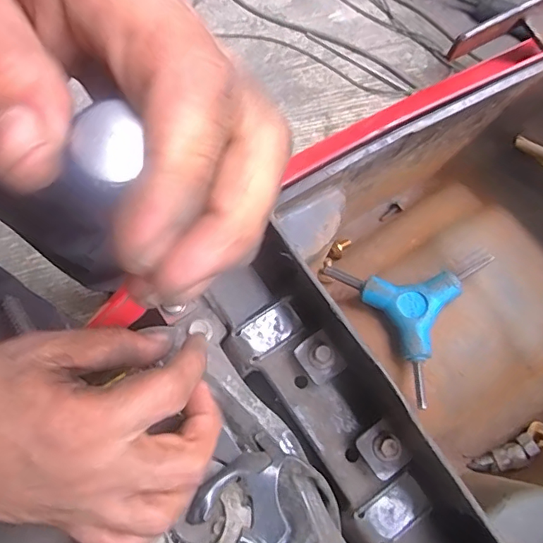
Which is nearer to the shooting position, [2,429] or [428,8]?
[2,429]

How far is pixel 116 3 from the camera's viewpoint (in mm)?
109

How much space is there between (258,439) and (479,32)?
0.274m

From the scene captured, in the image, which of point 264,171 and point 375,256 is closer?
point 264,171

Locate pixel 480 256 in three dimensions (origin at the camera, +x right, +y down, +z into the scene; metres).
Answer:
(0.131, -0.009, 0.308)

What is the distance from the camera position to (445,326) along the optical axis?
0.303 m

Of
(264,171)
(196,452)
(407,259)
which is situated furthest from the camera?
(407,259)

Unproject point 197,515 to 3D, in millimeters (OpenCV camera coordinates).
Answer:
(-36, 119, 242)

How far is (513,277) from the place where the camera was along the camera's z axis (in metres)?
0.311

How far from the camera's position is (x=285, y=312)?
0.981 ft

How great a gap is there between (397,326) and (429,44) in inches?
49.75

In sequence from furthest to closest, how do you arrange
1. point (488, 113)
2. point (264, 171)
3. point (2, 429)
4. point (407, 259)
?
1. point (407, 259)
2. point (488, 113)
3. point (2, 429)
4. point (264, 171)

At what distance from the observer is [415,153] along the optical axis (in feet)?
0.994

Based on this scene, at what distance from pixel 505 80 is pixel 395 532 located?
0.830 feet

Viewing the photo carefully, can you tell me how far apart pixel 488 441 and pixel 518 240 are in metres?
0.131

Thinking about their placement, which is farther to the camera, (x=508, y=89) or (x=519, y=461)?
(x=519, y=461)

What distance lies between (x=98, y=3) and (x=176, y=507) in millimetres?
200

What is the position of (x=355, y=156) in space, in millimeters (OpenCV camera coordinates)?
(45, -62, 265)

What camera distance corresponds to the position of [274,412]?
0.295 metres

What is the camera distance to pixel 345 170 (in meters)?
0.267

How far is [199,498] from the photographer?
0.244 meters

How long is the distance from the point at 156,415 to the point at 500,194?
0.835ft

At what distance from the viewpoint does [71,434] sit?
195 mm
